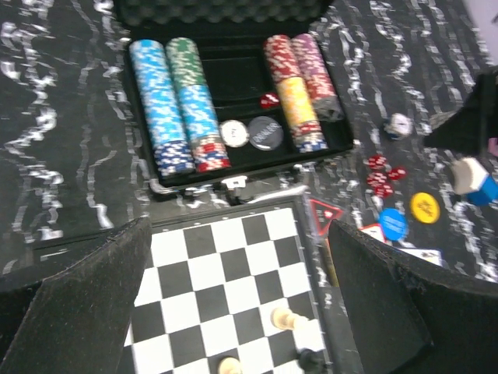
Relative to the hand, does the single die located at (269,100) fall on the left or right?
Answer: right
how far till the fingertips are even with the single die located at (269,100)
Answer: roughly 291 mm
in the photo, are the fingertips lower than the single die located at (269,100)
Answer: yes
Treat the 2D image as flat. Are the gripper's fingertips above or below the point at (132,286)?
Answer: above
